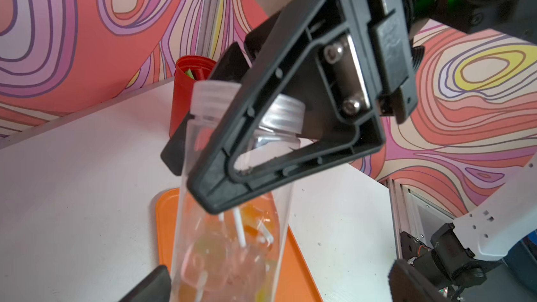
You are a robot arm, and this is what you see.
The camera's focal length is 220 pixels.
What up/down adjustment of the end effector, in its own frame, centers it on the red cup, in millimeters? Answer: 45 mm up
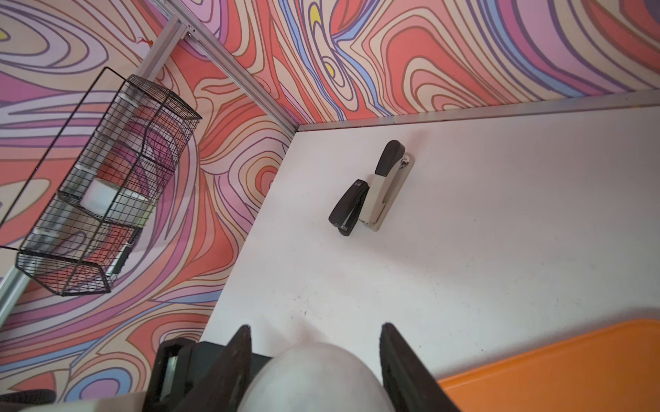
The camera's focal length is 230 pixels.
What up/down adjustment of the end effector, in its own frame, centers it on the orange tray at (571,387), in millimeters? Answer: 161 mm down
